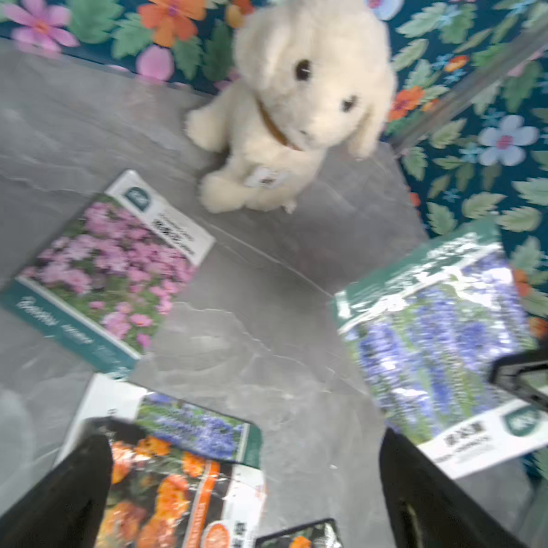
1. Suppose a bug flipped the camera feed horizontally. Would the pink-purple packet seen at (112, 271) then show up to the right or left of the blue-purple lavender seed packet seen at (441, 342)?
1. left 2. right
2. right
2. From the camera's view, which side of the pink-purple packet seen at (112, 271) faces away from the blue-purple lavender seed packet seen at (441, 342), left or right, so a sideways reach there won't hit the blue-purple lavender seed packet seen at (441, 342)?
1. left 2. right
1. left
